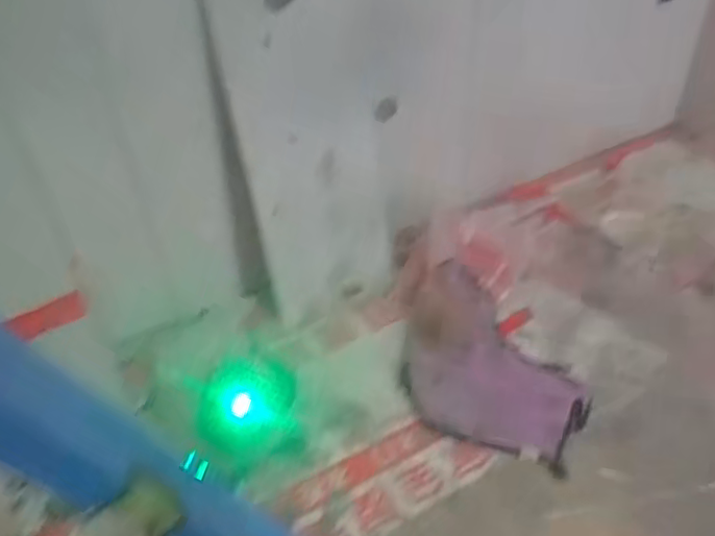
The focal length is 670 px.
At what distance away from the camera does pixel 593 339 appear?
112.6 centimetres

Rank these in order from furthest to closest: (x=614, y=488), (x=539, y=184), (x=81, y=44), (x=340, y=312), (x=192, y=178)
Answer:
(x=539, y=184)
(x=340, y=312)
(x=192, y=178)
(x=81, y=44)
(x=614, y=488)

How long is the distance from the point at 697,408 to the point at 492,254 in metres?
0.419

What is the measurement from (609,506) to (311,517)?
0.390 meters

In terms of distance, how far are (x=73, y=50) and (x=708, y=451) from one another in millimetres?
1101

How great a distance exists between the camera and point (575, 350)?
1.115 meters

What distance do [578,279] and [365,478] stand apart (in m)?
0.562

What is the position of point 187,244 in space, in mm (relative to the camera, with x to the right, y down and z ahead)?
(-291, -40, 1150)

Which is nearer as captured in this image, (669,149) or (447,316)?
(447,316)

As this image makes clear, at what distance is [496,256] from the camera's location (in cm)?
124.2

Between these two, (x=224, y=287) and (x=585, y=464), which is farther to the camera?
(x=224, y=287)

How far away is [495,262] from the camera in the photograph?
1.245 metres

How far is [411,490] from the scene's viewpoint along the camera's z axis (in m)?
0.931

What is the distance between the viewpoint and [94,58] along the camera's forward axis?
99.0cm

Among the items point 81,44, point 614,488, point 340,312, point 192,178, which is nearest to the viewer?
point 614,488

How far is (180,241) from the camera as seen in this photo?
1.150 meters

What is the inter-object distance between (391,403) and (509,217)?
0.467m

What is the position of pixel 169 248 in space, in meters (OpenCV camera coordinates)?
(-0.326, -0.033, 1.166)

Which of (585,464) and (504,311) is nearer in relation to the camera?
(585,464)

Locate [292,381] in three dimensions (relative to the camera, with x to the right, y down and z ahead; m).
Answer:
(-0.102, 0.176, 1.050)

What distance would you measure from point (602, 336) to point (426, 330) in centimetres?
29.4

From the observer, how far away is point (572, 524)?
858 millimetres

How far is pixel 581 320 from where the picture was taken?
1.168m
